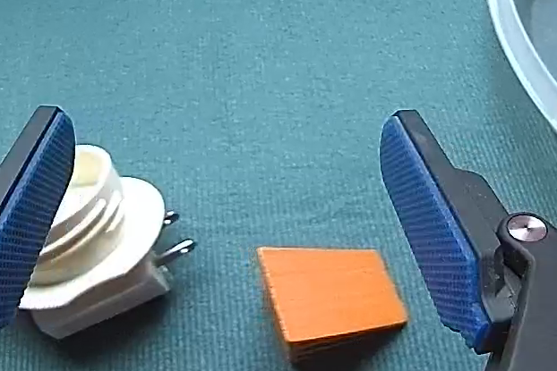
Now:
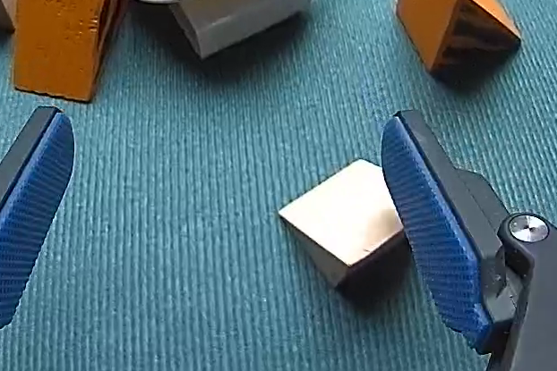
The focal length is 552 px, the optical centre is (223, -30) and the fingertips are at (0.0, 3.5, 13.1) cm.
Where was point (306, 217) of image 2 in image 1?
out of view
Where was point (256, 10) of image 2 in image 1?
[104, 305]
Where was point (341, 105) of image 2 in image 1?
out of view
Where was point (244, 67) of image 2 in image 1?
[101, 349]
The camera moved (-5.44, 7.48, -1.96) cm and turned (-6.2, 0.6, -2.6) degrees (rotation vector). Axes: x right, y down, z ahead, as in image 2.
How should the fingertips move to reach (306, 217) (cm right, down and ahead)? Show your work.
Same point in image 1: out of view, so can't triangulate
Estimated depth ≈ 13.4 cm
Right of the camera ≈ 2.2 cm
Down from the camera ≈ 6.5 cm
From the fingertips = (right, down, depth) - fingertips = (2.2, 6.5, 13.4) - (0.0, 3.5, 13.1) = (2.2, 3.0, 0.3) cm
Would the fingertips close on that exact spot? no
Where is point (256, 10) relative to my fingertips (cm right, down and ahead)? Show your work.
Same point in image 1: (104, 305)
Lens distortion: too large to triangulate
Estimated depth ≈ 17.6 cm
Right of the camera = (x - centre x) · depth / focal length = (256 - 223) · 17.6 / 552 = 1.1 cm
Down from the camera = (y - centre y) · depth / focal length = (10 - (-30)) · 17.6 / 552 = 1.3 cm
From the fingertips = (right, down, depth) - fingertips = (1.1, 1.3, 17.6) - (0.0, 3.5, 13.1) = (1.1, -2.2, 4.5) cm
Would the fingertips close on that exact spot? no
